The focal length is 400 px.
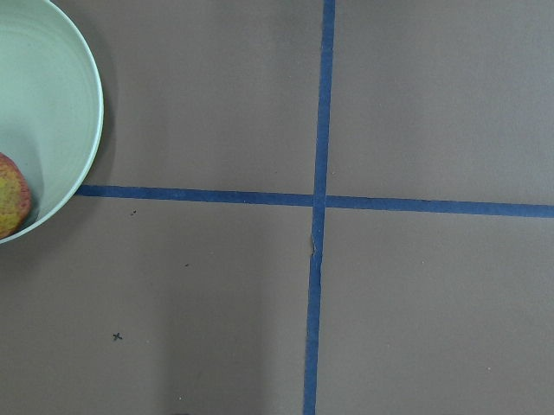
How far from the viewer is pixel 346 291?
337 millimetres

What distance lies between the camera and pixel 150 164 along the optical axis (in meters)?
0.35

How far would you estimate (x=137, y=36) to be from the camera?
1.171ft

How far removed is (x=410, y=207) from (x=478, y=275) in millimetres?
79

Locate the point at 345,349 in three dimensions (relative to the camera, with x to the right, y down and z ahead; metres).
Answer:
(0.057, 0.120, 0.334)

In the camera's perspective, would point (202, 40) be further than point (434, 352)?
Yes

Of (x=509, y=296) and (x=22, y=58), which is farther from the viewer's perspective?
(x=22, y=58)

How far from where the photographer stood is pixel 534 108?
338mm

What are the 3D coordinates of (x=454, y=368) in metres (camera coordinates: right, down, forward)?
(0.146, 0.134, 0.330)

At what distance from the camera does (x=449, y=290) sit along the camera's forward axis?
33.3 centimetres

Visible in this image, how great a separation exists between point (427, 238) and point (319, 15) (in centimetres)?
21.4

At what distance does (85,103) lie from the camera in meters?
0.34

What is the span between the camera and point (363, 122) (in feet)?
1.13

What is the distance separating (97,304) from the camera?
0.35 m

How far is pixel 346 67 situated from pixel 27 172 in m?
0.29

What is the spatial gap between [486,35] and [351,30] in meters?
0.12

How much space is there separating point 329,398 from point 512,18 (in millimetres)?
359

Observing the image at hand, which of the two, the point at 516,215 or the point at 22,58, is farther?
the point at 22,58

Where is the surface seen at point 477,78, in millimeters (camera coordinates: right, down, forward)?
(170, -109, 341)

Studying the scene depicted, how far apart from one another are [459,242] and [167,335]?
25.9 cm

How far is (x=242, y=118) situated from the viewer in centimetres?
34.9
